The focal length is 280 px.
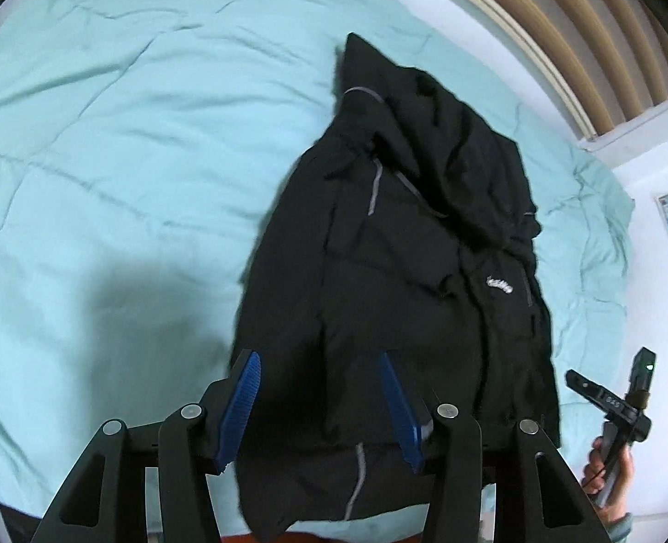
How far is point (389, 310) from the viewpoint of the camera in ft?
0.740

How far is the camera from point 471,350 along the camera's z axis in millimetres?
267

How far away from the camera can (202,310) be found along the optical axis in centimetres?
18.4

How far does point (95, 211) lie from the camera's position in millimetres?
156

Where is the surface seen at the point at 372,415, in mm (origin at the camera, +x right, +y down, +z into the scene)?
(28, 102, 181)

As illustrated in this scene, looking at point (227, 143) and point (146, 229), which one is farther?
point (227, 143)

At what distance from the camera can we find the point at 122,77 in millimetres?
186

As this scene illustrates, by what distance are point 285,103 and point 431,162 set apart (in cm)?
18.0

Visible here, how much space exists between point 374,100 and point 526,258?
39.4 centimetres

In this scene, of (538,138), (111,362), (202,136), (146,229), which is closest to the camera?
(111,362)

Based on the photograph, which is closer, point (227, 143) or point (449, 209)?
point (227, 143)

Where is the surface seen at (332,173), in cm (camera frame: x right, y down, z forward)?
(-0.1, -9.0, 24.9)

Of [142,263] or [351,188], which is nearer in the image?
[142,263]

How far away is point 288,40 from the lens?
0.306m

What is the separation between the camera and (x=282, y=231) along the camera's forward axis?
0.697 feet

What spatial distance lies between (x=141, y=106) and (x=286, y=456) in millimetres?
327

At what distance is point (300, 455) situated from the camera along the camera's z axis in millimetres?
163

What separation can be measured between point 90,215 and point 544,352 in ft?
2.146

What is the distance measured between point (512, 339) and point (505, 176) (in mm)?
247

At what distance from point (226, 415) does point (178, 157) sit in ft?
0.716

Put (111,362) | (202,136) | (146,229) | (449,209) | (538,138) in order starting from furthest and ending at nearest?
(538,138) > (449,209) > (202,136) > (146,229) > (111,362)

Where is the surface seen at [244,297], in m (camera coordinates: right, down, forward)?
(-0.062, 0.018, 0.190)

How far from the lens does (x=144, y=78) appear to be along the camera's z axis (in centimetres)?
19.9
